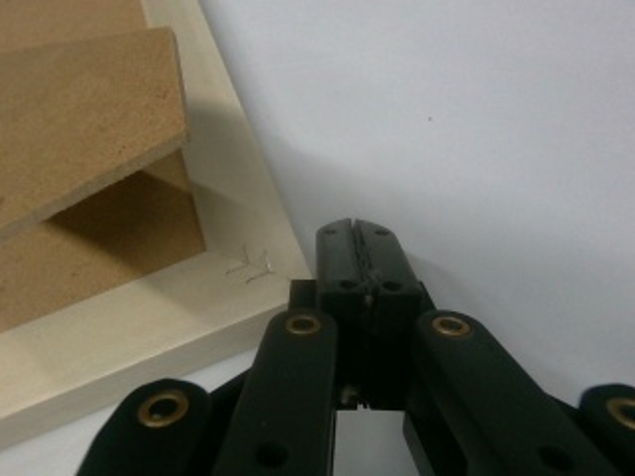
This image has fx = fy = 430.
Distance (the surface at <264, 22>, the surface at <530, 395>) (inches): 7
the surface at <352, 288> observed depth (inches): 3
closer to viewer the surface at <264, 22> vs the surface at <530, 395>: surface at <530, 395>
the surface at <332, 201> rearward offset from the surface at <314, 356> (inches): 3
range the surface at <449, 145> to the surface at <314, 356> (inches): 4
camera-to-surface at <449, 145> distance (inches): 6
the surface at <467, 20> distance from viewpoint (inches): 7
